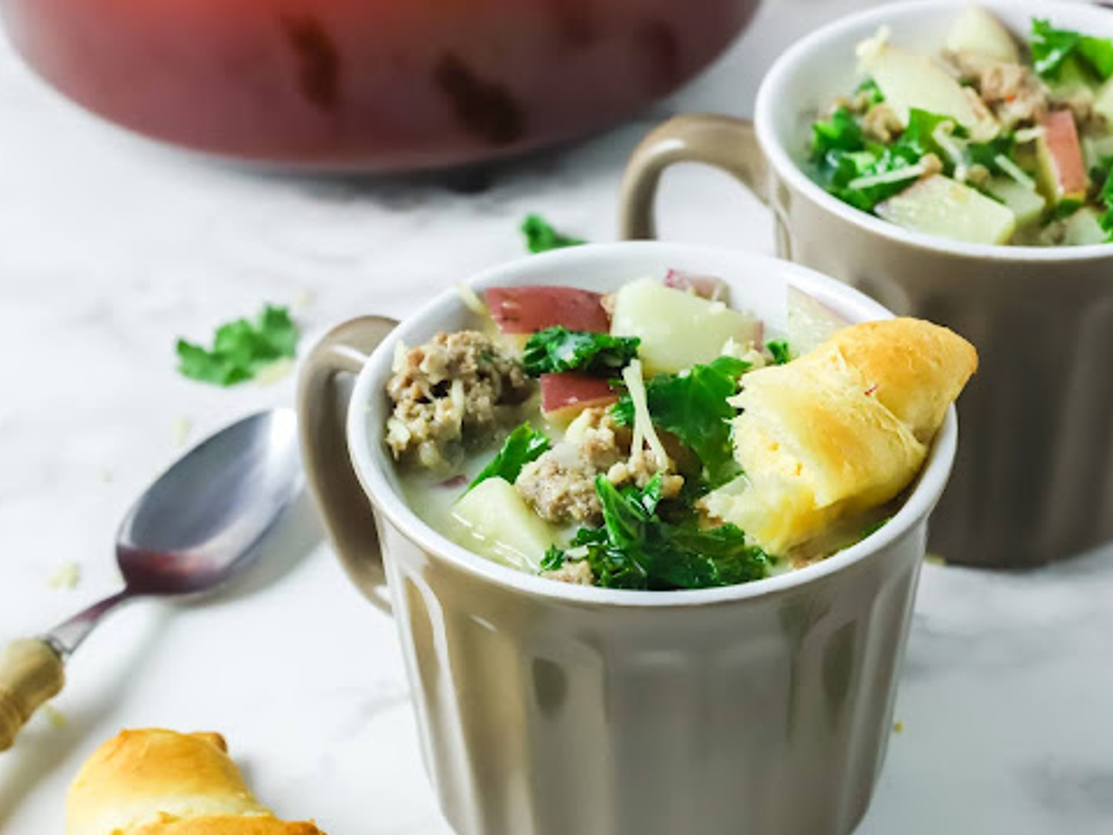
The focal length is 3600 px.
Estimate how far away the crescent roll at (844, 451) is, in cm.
66.1
